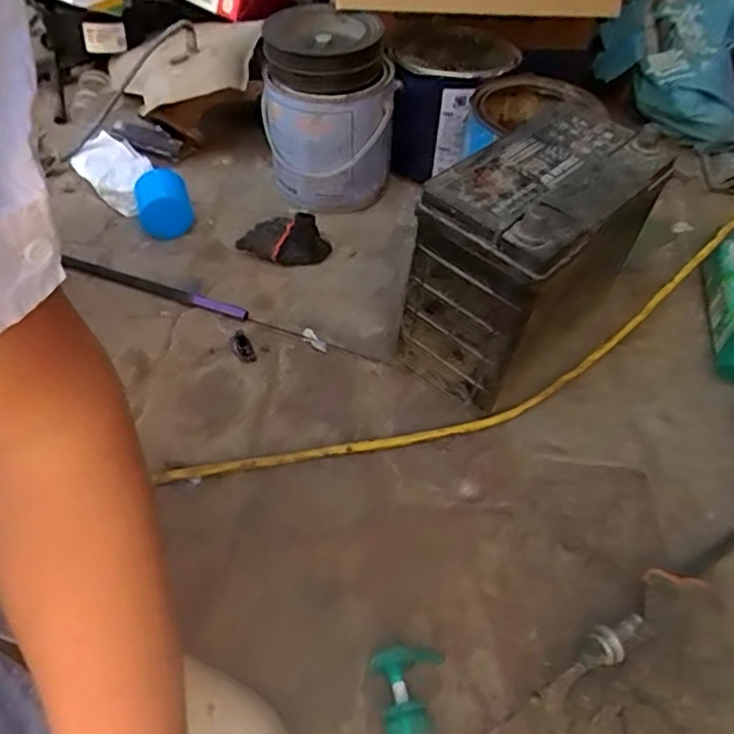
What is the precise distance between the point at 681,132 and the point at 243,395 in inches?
28.22

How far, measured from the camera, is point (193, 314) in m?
0.692

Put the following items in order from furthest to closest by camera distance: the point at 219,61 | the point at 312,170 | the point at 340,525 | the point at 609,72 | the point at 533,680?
the point at 609,72, the point at 219,61, the point at 312,170, the point at 340,525, the point at 533,680

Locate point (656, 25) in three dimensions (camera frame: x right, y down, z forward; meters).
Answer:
(0.423, -0.500, 0.923)

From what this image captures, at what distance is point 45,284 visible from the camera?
22.4 centimetres

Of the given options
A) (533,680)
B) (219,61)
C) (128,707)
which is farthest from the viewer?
(219,61)

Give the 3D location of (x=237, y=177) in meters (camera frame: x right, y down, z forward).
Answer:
(-0.175, -0.256, 0.853)

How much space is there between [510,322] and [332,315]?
255mm

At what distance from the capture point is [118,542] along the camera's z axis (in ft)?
0.825

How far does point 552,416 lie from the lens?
0.609 meters

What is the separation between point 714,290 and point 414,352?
0.350 m

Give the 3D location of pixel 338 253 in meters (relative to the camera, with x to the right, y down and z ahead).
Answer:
(-0.035, -0.139, 0.772)

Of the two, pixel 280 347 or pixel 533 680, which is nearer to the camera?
pixel 533 680

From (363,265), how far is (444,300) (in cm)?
23.3

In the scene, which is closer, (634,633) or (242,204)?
(634,633)

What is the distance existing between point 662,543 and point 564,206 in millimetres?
293

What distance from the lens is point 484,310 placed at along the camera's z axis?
521mm

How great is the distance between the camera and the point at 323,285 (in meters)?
0.743

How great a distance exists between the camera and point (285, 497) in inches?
21.66

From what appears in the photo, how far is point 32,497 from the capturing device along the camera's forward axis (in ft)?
0.801

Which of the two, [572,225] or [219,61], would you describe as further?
[219,61]

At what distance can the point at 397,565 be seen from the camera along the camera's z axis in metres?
0.509

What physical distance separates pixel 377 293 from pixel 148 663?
528 mm
